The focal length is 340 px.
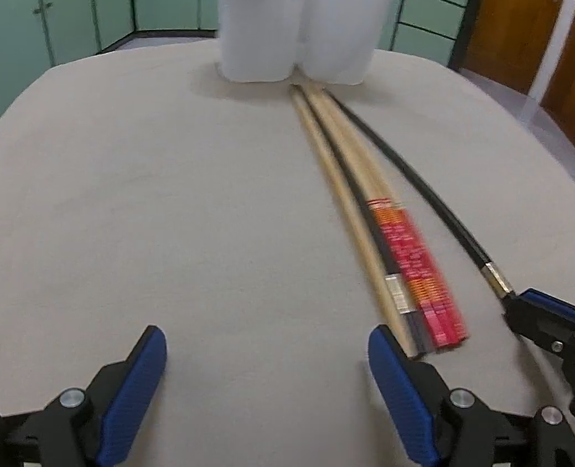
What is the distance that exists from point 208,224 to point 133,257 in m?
0.04

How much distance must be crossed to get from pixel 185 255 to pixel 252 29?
0.633 feet

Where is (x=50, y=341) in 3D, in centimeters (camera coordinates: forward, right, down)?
(11.3, -9.9, 4.5)

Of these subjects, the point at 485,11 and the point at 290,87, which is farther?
the point at 485,11

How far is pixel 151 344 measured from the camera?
0.333ft

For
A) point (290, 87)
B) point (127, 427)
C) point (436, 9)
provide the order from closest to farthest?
point (127, 427), point (290, 87), point (436, 9)

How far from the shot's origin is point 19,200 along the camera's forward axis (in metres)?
0.16

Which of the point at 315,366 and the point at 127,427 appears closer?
the point at 127,427

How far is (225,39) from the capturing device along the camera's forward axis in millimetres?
245

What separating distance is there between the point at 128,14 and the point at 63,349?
7.788 ft

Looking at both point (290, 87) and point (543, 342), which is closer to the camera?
point (543, 342)

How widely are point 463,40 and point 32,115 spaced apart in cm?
221.3

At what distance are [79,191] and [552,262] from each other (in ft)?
1.00

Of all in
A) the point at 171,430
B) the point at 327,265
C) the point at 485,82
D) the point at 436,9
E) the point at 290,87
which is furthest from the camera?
the point at 485,82

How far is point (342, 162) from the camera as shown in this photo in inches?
8.12

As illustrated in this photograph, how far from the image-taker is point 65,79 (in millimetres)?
280

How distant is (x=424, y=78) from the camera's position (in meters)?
0.35

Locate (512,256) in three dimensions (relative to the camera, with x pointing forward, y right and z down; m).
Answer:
(0.176, 0.139, 0.013)

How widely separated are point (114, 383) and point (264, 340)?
0.06 meters

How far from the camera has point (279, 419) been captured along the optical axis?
10.8cm

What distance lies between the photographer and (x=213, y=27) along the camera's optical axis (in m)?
1.85

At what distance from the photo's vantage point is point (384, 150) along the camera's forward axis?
0.738 ft

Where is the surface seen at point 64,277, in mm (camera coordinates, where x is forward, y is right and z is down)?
(133, -104, 20)
